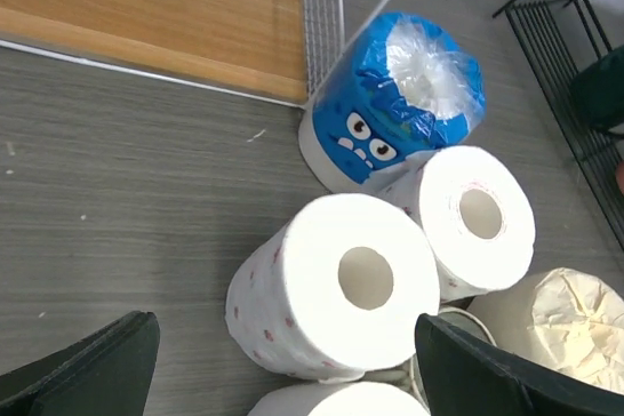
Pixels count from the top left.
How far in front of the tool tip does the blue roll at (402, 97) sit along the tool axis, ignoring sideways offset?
20.4 cm.

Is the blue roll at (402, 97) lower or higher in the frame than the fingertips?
Higher.

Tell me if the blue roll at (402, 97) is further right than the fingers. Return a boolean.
True

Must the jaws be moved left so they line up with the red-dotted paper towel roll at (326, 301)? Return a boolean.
False

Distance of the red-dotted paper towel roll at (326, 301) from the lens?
24.8 cm.

